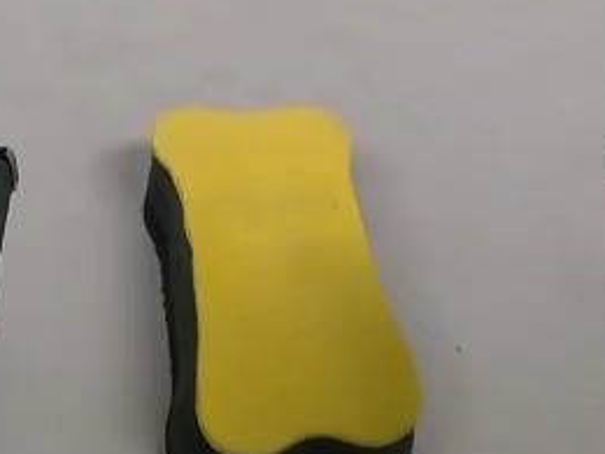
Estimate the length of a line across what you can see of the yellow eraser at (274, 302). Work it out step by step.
True size ~ 3.5 cm
Edges: (166, 313), (382, 292)
Apparent size = sqrt((382 - 166)**2 + (313 - 292)**2) = 217 px
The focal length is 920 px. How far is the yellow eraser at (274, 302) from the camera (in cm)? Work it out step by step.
Depth = focal length * true size / apparent size = 920 * 3.5 / 217 = 14.8 cm
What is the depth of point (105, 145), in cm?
19.1
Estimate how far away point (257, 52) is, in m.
0.220
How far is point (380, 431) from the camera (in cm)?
13.1
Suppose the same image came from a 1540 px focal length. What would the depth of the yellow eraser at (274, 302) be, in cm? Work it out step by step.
Depth = focal length * true size / apparent size = 1540 * 3.5 / 217 = 24.8 cm
